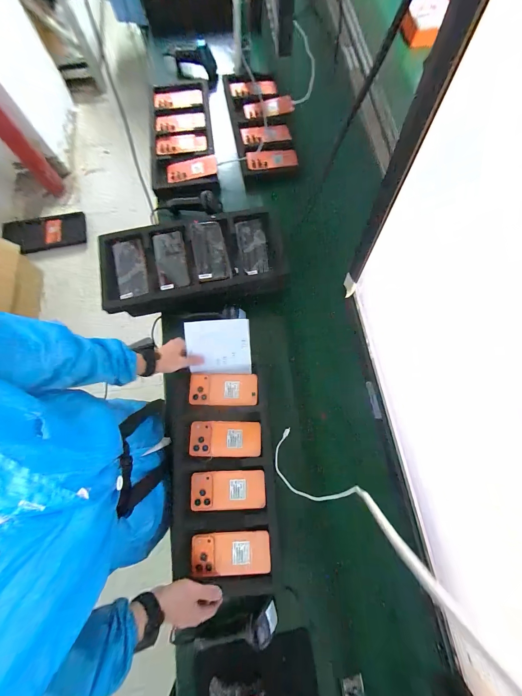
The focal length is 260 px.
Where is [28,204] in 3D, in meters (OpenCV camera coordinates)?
(-1.479, -0.914, 1.646)

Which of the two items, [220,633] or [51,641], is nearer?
[51,641]

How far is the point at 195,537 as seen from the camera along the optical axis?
0.550m

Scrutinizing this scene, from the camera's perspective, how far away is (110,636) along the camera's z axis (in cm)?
36.4

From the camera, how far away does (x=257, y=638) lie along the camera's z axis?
513 millimetres

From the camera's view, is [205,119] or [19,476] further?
[205,119]

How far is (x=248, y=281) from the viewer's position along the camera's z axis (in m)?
0.660

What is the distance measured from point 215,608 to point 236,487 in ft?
0.687

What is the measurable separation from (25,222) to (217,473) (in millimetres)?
2039

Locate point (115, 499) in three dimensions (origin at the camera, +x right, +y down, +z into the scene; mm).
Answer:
(-220, 229, 391)

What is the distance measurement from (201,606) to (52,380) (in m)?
0.494

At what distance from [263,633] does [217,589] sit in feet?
0.446

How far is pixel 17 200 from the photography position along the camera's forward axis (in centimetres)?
158.6

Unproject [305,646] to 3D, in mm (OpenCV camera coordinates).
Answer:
(93, 626, 542)

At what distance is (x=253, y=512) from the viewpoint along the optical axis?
0.563m

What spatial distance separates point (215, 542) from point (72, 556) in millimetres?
340

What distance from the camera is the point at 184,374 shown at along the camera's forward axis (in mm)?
635

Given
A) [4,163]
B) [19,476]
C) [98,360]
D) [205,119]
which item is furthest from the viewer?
[4,163]

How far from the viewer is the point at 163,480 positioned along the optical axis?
0.566 m

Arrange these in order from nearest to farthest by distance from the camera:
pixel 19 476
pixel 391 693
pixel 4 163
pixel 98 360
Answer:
pixel 19 476, pixel 98 360, pixel 391 693, pixel 4 163

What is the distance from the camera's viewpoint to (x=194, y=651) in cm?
54.9

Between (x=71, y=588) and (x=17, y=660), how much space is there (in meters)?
0.068
